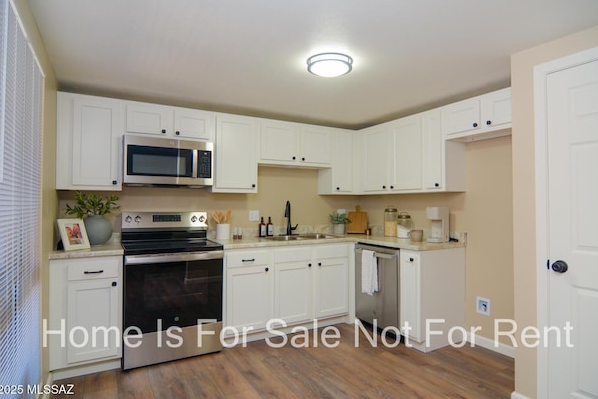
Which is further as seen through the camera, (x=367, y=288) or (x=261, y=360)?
(x=367, y=288)

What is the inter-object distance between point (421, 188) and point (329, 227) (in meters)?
1.39

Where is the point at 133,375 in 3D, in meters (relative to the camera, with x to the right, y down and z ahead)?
(-1.22, 1.30, 2.72)

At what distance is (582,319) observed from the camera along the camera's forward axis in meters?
2.02

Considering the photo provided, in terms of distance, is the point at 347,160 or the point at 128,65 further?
the point at 347,160

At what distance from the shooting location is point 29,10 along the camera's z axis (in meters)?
1.82

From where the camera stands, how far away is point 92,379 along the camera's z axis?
8.74 feet

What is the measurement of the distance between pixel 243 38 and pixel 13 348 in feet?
6.29

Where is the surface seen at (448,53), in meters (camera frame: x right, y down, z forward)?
(0.97, -0.95, 2.33)

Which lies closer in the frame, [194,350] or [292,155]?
[194,350]

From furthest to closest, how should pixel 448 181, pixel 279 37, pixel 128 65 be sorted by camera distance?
pixel 448 181
pixel 128 65
pixel 279 37

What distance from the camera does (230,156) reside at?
3.52 metres

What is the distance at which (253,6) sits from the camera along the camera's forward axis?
71.2 inches

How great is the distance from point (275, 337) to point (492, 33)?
2.98 meters

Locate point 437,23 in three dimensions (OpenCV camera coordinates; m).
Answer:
(0.75, -0.96, 1.95)

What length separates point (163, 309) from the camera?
2.90 m

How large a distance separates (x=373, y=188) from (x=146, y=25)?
8.95 feet

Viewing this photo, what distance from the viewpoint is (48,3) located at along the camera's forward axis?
1.82 metres

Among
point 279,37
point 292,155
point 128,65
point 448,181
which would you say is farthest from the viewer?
point 292,155

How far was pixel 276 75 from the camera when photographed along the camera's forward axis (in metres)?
2.76

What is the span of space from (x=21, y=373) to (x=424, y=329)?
279cm

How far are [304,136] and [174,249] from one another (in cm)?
180

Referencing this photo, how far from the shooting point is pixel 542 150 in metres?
2.18
